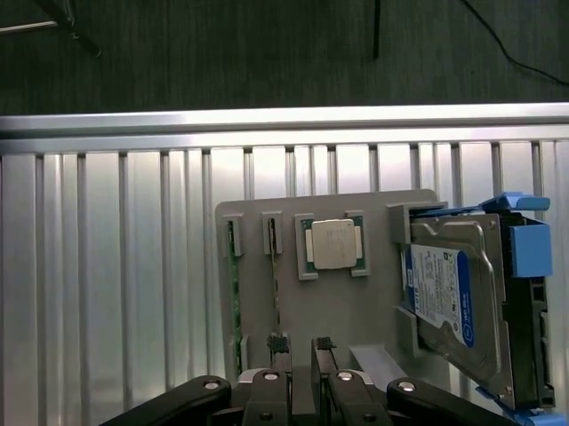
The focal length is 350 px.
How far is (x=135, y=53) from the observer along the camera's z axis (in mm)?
1183

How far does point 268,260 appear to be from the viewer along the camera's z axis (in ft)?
1.054

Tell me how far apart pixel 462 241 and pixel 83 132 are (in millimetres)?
339

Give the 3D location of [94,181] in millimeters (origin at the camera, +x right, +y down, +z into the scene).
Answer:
(-179, -34, 329)

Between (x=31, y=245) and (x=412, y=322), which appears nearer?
(x=412, y=322)

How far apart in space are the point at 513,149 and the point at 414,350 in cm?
21.7

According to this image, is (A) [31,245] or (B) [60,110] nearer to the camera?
(A) [31,245]

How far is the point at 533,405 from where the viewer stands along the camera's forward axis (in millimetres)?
175

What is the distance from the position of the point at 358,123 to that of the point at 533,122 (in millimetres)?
175

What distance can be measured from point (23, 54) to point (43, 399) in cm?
129.9

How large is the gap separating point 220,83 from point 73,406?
1.067 meters

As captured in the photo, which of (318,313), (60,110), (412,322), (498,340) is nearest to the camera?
(498,340)

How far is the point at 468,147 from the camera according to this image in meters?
0.336

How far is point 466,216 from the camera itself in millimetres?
207

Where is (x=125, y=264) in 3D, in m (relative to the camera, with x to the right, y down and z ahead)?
(-0.149, 0.044, 0.328)

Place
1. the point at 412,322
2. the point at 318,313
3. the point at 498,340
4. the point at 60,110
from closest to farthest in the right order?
the point at 498,340 → the point at 412,322 → the point at 318,313 → the point at 60,110

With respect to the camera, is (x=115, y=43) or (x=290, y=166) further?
(x=115, y=43)

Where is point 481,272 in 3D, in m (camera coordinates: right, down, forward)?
(0.110, 0.031, 0.193)

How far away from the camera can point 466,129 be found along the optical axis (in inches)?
13.25

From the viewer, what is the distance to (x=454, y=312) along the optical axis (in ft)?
0.739

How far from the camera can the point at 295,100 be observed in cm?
119.4

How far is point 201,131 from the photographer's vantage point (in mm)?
337

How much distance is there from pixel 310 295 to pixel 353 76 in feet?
3.509
